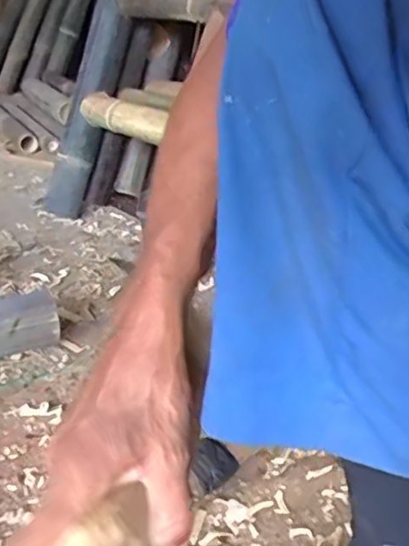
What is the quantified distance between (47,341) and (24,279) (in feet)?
0.751

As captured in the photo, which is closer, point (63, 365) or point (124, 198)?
point (63, 365)

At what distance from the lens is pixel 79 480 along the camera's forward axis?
1.127 ft

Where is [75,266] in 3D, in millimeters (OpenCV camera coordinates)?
(-223, -12, 1062)

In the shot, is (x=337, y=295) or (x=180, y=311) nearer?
(x=337, y=295)

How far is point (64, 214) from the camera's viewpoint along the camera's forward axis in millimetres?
1227

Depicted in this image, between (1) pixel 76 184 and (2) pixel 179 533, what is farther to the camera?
(1) pixel 76 184

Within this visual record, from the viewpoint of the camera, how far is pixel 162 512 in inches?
13.73

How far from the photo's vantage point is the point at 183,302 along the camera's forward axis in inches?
15.00

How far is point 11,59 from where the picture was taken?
93.23 inches

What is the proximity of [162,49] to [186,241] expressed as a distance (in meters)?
0.953

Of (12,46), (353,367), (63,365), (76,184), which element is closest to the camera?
(353,367)

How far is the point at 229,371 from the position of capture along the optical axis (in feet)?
1.075

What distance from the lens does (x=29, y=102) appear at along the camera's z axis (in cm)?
208.2

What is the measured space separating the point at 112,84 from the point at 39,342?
60.2cm

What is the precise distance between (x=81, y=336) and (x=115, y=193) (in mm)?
502

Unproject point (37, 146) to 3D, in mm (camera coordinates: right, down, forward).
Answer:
(-453, -343, 1657)

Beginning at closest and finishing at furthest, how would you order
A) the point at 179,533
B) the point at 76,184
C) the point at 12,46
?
the point at 179,533 < the point at 76,184 < the point at 12,46

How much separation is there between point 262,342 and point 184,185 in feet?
0.424

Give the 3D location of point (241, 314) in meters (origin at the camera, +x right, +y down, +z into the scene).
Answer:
(0.020, 0.022, 0.325)

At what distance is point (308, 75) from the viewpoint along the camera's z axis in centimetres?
24.1

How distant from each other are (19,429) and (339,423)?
455 millimetres

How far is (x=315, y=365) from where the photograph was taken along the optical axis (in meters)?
0.331
